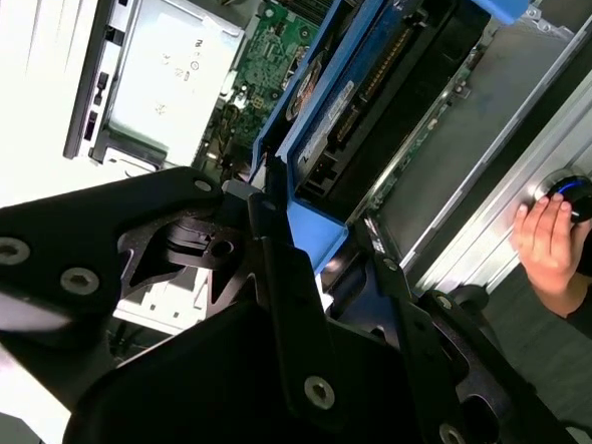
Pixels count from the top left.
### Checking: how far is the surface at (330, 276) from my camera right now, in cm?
The surface at (330, 276) is at a depth of 14.0 centimeters.

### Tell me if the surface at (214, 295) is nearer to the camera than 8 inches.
Yes.

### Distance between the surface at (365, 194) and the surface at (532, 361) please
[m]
Taking depth into account, the surface at (365, 194) and the surface at (532, 361) are 2.293 meters apart.

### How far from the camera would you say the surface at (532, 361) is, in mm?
The surface at (532, 361) has a depth from the camera of 1990 millimeters.

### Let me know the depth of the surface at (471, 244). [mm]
The distance between the lens and the surface at (471, 244) is 612 millimeters.

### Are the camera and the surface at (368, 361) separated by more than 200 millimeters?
No.

